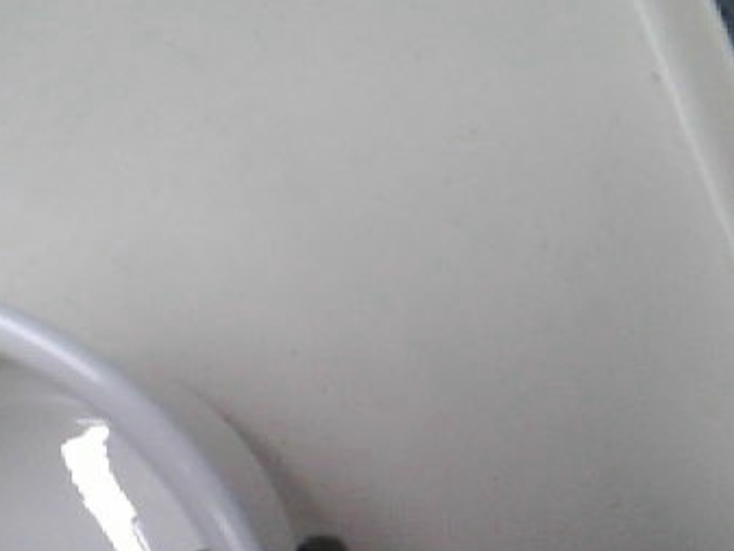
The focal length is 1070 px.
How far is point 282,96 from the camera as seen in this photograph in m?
0.215

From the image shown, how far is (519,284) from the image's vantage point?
217 mm

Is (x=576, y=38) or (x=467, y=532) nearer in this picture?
(x=467, y=532)

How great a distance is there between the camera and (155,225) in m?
0.206

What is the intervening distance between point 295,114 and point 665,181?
7.6 centimetres

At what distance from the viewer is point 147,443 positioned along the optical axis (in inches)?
3.89

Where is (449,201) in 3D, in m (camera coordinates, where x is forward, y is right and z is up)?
(0.217, 0.016, 0.015)

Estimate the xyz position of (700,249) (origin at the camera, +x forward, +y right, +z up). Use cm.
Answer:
(22.5, 6.6, 0.5)

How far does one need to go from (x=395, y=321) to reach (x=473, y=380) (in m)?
0.019

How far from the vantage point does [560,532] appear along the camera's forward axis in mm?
210

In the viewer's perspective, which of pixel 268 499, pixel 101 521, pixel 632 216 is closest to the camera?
pixel 101 521

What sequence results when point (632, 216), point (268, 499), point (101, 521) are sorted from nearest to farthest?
point (101, 521)
point (268, 499)
point (632, 216)

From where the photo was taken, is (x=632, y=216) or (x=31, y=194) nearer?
(x=31, y=194)

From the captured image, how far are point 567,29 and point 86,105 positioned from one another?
99mm

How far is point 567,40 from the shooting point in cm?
22.7

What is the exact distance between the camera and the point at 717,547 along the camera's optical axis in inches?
8.46

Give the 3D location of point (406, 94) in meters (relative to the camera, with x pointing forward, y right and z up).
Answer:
(0.219, 0.008, 0.036)

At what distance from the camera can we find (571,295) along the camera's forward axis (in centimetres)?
21.8

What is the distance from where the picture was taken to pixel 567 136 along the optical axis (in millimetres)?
224

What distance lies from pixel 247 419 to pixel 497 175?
7.0 cm

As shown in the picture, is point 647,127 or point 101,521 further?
point 647,127

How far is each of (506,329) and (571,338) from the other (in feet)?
0.043

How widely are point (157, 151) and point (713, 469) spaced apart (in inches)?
4.94
